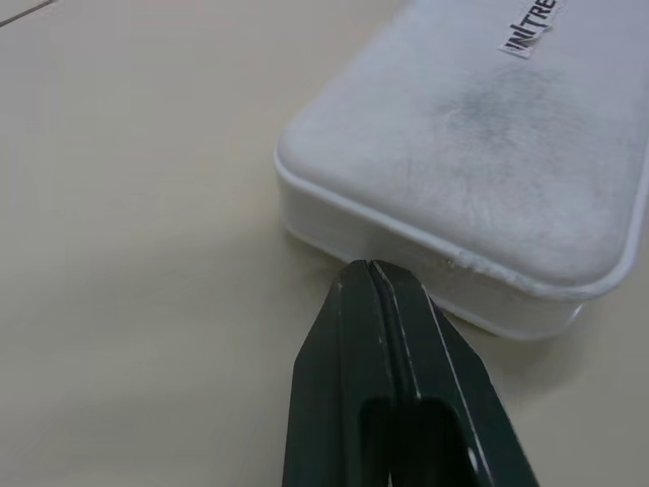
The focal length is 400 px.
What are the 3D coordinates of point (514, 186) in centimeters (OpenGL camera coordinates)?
(4.1, 1.3, -8.6)

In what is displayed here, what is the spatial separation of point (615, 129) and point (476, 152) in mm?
39

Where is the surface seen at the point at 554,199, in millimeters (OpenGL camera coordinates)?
(49, 10, -85)

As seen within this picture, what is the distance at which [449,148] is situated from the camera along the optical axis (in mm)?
91

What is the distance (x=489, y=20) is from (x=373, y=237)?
8.2 cm

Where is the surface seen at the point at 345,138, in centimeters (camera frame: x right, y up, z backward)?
(0.5, 2.5, -9.4)

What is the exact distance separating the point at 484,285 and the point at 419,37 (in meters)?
0.078

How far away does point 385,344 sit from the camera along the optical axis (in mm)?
61

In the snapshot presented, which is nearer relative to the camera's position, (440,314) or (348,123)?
(440,314)

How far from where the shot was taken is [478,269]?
0.264 feet

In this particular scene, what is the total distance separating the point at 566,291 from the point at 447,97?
55 mm

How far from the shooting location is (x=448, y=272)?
8.5 cm

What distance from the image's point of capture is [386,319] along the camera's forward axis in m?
0.066

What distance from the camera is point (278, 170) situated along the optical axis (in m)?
0.094

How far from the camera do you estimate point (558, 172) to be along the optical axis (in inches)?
3.50

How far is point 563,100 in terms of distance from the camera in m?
0.101

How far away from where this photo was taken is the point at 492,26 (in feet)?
0.387

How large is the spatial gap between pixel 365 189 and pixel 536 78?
0.198ft

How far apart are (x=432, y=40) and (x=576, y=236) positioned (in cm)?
7.1
